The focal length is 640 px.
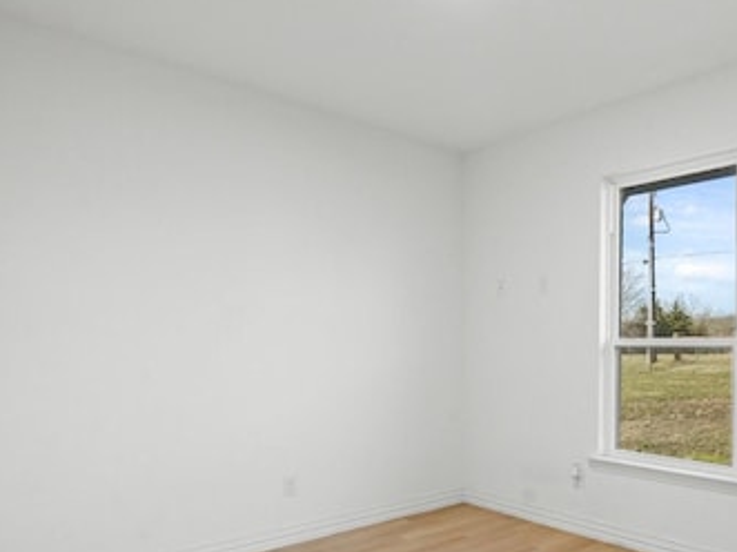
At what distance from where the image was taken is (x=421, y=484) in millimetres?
4622

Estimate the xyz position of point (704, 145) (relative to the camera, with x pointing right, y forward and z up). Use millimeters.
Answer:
(1894, 3396, 741)

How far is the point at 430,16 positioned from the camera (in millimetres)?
3186

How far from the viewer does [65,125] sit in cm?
362

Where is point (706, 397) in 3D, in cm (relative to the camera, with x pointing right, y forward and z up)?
(196, 334, -69)

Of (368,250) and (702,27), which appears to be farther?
(368,250)

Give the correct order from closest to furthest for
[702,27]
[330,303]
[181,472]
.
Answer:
[702,27] → [181,472] → [330,303]

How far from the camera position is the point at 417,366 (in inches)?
186

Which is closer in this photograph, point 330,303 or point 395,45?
point 395,45

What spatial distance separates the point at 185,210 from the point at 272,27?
1110 mm

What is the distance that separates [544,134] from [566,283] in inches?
42.6

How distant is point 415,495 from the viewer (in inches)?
180

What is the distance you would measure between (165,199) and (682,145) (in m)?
2.91

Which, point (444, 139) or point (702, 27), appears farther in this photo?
point (444, 139)

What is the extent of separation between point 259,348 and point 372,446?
107cm

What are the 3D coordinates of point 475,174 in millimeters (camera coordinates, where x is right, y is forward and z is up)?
(863, 5031, 777)

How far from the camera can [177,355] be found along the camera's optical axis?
3.78 m

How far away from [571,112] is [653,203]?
835 mm

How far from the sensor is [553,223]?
14.1 feet

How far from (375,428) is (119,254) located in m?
1.92

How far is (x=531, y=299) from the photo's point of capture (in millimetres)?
4393

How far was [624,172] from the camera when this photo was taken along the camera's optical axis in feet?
12.7

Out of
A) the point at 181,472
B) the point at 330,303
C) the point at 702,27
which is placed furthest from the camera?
the point at 330,303
